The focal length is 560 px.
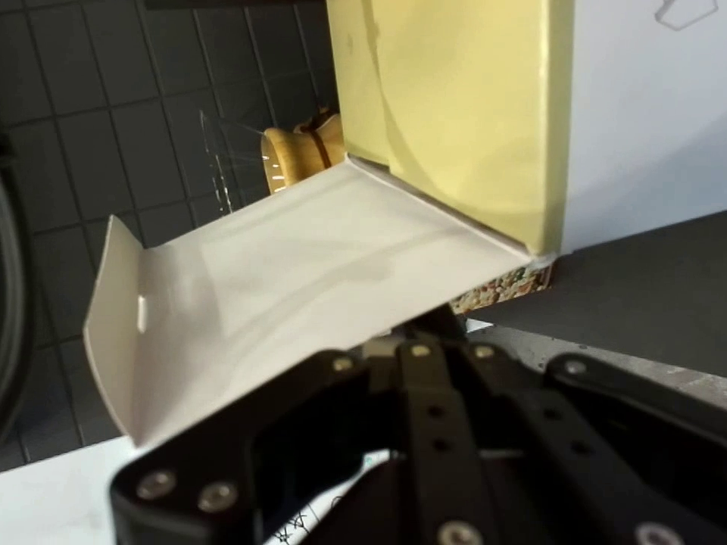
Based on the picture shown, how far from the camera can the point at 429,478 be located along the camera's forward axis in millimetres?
80

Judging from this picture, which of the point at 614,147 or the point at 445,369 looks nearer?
the point at 445,369

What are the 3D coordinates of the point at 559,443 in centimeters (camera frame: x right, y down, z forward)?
(3.1, 2.8, 9.3)

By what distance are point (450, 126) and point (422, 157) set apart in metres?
0.02

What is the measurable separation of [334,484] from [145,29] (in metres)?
0.50

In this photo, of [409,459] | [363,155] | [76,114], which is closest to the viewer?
[409,459]

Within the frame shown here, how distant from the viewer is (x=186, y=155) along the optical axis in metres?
0.51

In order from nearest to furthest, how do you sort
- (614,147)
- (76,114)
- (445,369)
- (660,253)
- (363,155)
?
1. (445,369)
2. (614,147)
3. (363,155)
4. (660,253)
5. (76,114)

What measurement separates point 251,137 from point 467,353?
0.44 m

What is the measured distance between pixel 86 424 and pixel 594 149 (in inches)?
19.13

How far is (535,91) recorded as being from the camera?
0.440 feet

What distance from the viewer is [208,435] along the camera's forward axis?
0.315 feet

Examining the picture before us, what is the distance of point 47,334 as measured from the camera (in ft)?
1.56

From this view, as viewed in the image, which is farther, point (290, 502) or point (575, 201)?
point (575, 201)

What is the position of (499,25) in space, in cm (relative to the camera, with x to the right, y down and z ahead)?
(3.3, -6.0, 13.9)

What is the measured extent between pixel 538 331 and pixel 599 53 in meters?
0.34

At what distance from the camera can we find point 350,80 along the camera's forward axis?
23.9cm

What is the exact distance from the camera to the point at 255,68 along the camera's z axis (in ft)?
1.72

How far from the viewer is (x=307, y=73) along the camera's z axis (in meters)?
0.54

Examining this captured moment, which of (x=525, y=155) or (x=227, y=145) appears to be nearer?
(x=525, y=155)

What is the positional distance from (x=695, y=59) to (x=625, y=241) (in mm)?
220

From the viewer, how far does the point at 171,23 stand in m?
0.50

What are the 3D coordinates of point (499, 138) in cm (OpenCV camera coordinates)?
(3.6, -3.6, 15.1)
